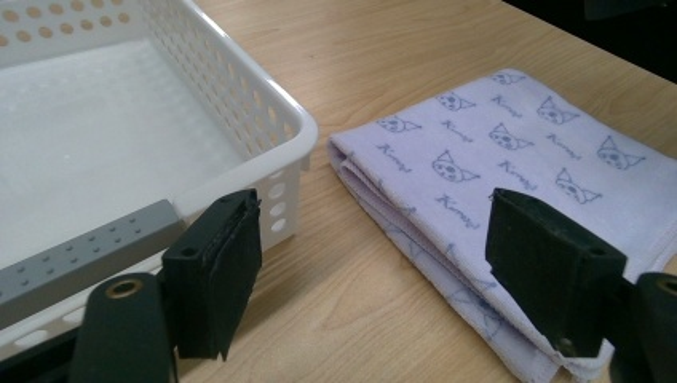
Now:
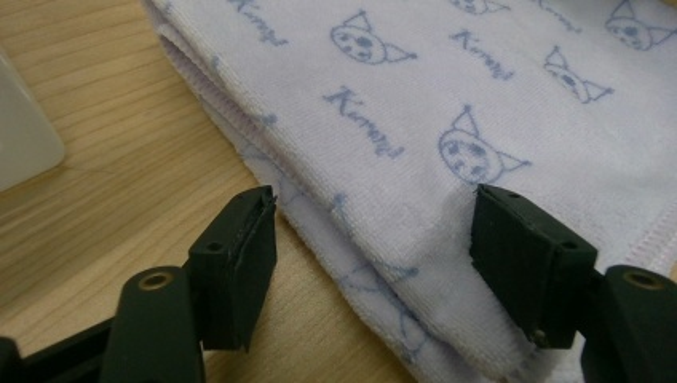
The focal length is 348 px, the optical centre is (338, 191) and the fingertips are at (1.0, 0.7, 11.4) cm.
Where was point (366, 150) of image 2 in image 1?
[461, 225]
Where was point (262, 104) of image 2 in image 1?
[408, 202]
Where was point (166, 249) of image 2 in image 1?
[345, 289]
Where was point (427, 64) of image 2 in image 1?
[486, 181]
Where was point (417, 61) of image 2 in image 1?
[480, 179]
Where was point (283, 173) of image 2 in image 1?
[412, 239]
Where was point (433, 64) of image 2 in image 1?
[490, 181]
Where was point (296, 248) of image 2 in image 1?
[420, 281]
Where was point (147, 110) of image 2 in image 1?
[327, 204]
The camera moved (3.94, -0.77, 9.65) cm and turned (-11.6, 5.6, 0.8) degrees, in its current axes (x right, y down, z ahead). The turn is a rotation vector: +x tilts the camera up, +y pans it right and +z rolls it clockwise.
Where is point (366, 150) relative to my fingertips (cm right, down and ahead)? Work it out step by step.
Match in image 1: (461, 225)
Lens distortion: small
Corrected for the turn = (461, 225) rotated by (11.6, -5.6, -0.8) degrees = (424, 153)
Shift in x = 424 - 366 = 58 px
Pixels from centre = 424 - 338 = 86 px
Depth = (focal length * move right - pixels from centre * move ahead) / shift = (348 * 3.94 - 86 * 9.65) / 58 = (1371.12 - 829.9) / 58 = 541.22 / 58 = 9.3 cm
Right of the camera = (x - centre x) * depth / focal length = (366 - 338) * 9.3 / 348 = 0.7 cm
Down from the camera = (y - centre y) * depth / focal length = (150 - 191) * 9.3 / 348 = -1.1 cm
From the fingertips = (right, down, depth) - fingertips = (0.7, -1.1, 9.3) - (1.0, 0.7, 11.4) = (-0.3, -1.8, -2.1) cm
Is that point where the fingertips would close? no
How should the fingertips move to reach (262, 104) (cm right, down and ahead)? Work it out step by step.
Match in image 1: (408, 202)
Lens distortion: small
Corrected for the turn = (408, 202) rotated by (11.6, -5.6, -0.8) degrees = (373, 131)
Shift in x = 373 - 262 = 111 px
Pixels from centre = 373 - 338 = 35 px
Depth = (focal length * move right - pixels from centre * move ahead) / shift = (348 * 3.94 - 35 * 9.65) / 111 = (1371.12 - 337.75) / 111 = 1033.37 / 111 = 9.3 cm
Right of the camera = (x - centre x) * depth / focal length = (262 - 338) * 9.3 / 348 = -2.0 cm
Down from the camera = (y - centre y) * depth / focal length = (104 - 191) * 9.3 / 348 = -2.3 cm
From the fingertips = (right, down, depth) - fingertips = (-2.0, -2.3, 9.3) - (1.0, 0.7, 11.4) = (-3.0, -3.0, -2.1) cm
Is that point where the fingertips would close? no
